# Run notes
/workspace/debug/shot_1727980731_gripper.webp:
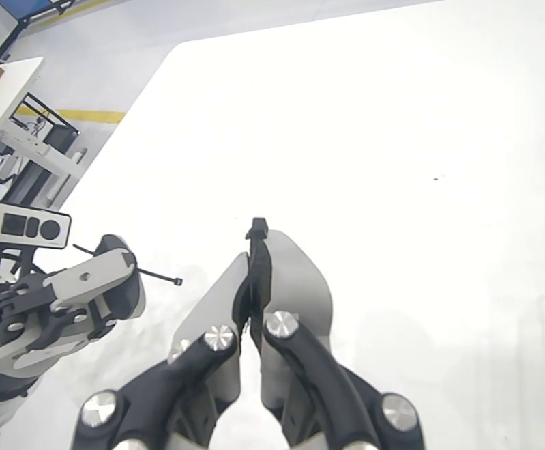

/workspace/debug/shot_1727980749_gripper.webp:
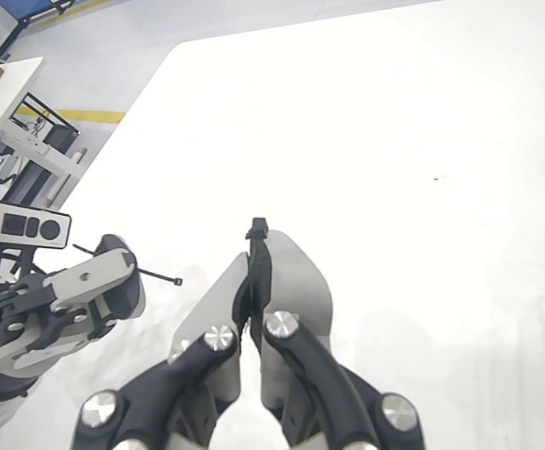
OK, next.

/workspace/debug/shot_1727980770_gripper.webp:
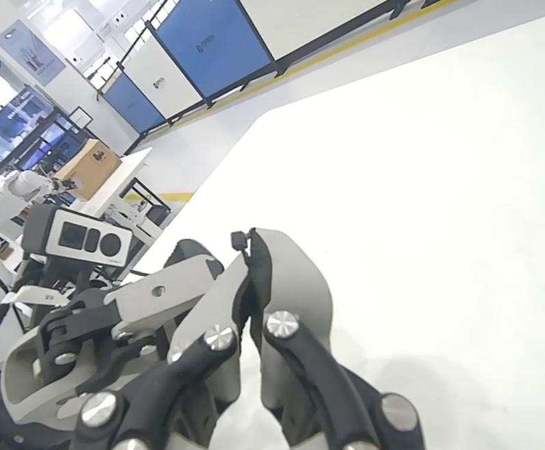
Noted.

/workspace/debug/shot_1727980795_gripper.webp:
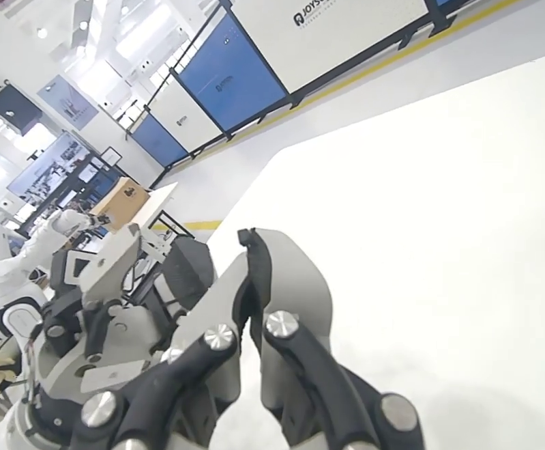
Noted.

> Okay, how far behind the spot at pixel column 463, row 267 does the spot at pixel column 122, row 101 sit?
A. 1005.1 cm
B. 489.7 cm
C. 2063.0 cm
B
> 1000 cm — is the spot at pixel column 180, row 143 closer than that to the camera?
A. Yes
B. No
A
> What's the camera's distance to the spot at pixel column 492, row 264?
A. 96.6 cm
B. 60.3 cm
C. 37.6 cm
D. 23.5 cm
D
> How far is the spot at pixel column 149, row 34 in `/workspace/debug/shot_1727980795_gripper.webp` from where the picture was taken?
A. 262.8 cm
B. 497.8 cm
B
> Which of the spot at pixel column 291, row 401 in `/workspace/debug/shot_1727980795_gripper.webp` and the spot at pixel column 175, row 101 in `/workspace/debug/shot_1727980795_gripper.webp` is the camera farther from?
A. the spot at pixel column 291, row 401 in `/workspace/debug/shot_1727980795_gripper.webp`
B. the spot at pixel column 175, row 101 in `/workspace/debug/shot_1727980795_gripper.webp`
B
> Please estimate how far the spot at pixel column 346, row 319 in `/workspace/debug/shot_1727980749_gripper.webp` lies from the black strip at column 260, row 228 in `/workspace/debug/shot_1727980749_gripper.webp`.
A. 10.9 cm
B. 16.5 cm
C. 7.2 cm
B
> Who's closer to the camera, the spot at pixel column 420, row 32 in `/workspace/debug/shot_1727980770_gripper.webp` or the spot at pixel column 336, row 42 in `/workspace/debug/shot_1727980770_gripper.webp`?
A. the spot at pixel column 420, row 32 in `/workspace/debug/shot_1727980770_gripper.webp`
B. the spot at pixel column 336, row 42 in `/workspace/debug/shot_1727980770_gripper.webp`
A
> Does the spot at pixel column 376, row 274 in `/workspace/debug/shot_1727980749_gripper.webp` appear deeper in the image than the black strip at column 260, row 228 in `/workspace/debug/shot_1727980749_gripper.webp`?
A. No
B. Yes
B
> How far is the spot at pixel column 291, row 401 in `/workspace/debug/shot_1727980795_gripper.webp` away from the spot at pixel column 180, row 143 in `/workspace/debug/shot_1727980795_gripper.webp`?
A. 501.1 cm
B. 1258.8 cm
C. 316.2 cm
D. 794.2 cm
A
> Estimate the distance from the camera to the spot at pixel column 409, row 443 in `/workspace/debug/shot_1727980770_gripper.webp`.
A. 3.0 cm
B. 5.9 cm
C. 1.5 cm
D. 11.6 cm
B
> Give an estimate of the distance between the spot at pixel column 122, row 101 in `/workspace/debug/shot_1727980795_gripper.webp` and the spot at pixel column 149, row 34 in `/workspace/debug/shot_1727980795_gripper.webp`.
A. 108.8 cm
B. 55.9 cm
A
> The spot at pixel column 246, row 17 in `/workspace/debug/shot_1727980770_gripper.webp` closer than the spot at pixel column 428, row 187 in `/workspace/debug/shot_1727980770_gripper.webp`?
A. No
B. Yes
A
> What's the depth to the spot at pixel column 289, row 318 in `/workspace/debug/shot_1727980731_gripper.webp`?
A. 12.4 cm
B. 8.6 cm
B
